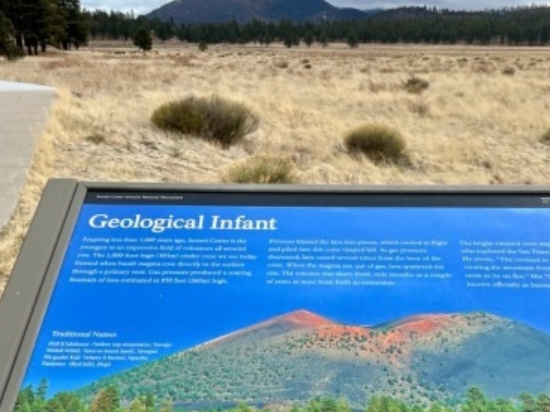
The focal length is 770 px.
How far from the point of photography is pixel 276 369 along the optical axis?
2.46m

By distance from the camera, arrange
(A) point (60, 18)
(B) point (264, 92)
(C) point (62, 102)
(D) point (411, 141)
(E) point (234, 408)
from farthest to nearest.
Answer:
(A) point (60, 18), (B) point (264, 92), (C) point (62, 102), (D) point (411, 141), (E) point (234, 408)

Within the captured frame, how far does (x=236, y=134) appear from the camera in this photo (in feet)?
45.5

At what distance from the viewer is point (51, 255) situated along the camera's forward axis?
112 inches

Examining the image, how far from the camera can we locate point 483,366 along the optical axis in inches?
95.5

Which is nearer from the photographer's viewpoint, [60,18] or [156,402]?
[156,402]

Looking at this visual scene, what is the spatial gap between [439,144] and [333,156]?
7.79ft

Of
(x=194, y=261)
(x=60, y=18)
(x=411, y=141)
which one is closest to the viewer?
(x=194, y=261)

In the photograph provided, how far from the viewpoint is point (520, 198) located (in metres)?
3.02

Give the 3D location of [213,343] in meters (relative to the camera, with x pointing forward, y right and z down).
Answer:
(2.53, -0.20, 0.46)

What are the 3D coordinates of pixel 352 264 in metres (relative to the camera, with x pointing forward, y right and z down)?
(2.79, 0.28, 0.21)

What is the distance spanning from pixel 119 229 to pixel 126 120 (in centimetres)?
1215

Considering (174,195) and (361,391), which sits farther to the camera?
(174,195)

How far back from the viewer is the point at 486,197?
3034mm

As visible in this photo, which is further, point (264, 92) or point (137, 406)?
point (264, 92)

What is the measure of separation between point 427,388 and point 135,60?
51095 millimetres

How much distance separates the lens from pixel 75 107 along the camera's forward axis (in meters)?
17.4

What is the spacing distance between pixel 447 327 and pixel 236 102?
1307 centimetres

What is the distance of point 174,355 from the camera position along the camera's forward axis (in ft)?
8.19

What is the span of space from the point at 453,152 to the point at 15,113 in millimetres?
8990

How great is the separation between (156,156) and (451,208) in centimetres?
898

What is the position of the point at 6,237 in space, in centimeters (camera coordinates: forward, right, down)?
(657, -226, 27)

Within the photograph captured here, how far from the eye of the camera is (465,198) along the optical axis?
305 centimetres
